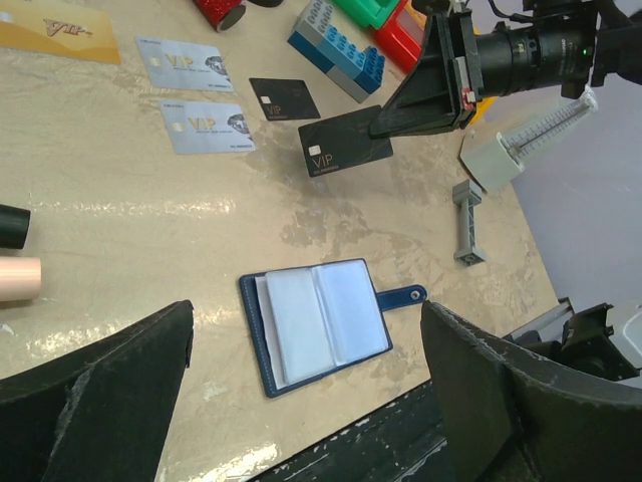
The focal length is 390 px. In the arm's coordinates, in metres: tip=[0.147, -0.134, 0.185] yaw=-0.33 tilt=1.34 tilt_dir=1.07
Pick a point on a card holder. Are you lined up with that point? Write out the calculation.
Card holder: pixel (277, 384)
Spot straight below the gripper: (164, 364)
Gap right in the image ≈ 0.089 m
Gap up in the image ≈ -0.007 m
Image right, in the arm's axes = (cos(yaw), sin(yaw)) = (cos(-0.33), sin(-0.33)) = (0.946, -0.324)
Image up, in the arm's axes = (-sin(yaw), cos(yaw)) = (0.324, 0.946)
Move = gap right × image right + gap up × image up = 0.089 × (0.946, -0.324) + (-0.007) × (0.324, 0.946) = (0.082, -0.035) m
Goal = tip + move = (0.147, -0.134) + (0.082, -0.035) = (0.229, -0.169) m
Length of the move = √(0.082² + (-0.035)²) = 0.089 m
Lined up (within 0.02 m)? 0.089 ≥ 0.02, so no
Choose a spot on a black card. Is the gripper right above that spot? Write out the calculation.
Black card: pixel (337, 143)
Spot straight below the gripper: (164, 364)
Gap right in the image ≈ 0.110 m
Gap up in the image ≈ 0.212 m
Image right, in the arm's axes = (cos(yaw), sin(yaw)) = (cos(-0.33), sin(-0.33)) = (0.946, -0.324)
Image up, in the arm's axes = (-sin(yaw), cos(yaw)) = (0.324, 0.946)
Move = gap right × image right + gap up × image up = 0.110 × (0.946, -0.324) + 0.212 × (0.324, 0.946) = (0.173, 0.165) m
Goal = tip + move = (0.147, -0.134) + (0.173, 0.165) = (0.320, 0.031) m
Length of the move = √(0.173² + 0.165²) = 0.239 m
Lined up (within 0.02 m)? 0.239 ≥ 0.02, so no
